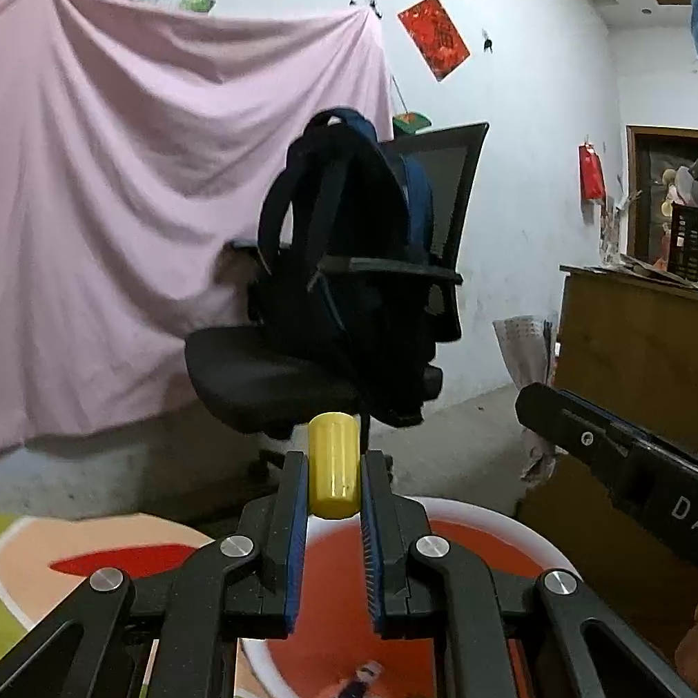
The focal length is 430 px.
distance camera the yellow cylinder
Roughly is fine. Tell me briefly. Depth: 4 inches.
